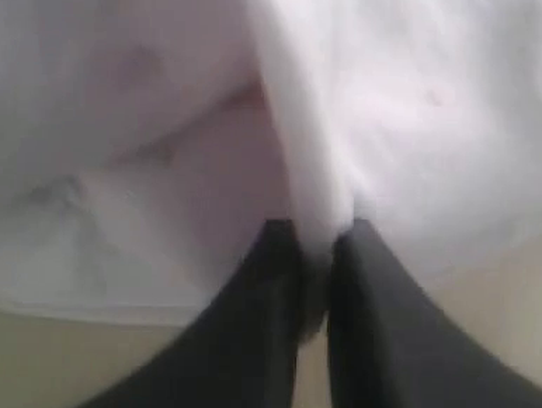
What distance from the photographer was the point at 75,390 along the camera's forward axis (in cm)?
15.1

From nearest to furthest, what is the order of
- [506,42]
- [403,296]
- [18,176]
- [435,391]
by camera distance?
[435,391] < [403,296] < [18,176] < [506,42]

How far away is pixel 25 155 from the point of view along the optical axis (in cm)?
14.3

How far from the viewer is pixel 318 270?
12.7 cm

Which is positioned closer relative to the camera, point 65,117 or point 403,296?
point 403,296

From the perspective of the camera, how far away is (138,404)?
7.0 cm

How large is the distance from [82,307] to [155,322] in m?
0.016

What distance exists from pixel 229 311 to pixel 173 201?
64 millimetres

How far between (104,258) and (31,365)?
2.4 centimetres

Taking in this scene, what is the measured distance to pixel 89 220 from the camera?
0.151 metres

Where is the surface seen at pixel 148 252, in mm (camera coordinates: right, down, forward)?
(-26, 10, 153)

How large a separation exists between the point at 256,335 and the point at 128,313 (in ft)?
0.243

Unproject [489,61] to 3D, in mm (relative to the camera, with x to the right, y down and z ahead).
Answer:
(73, -47, 222)

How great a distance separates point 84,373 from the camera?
15.2 centimetres

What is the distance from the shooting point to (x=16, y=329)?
0.145 metres

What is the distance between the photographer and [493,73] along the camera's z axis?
0.730 ft

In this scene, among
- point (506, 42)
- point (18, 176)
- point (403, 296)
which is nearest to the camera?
point (403, 296)

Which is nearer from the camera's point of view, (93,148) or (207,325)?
(207,325)

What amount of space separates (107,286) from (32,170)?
2.8 centimetres

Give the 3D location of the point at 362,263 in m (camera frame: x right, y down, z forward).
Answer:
(0.014, 0.009, 0.106)

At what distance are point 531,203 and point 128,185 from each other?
0.455 ft

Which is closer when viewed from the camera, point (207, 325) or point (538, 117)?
point (207, 325)

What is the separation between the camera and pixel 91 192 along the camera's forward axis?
0.497 ft
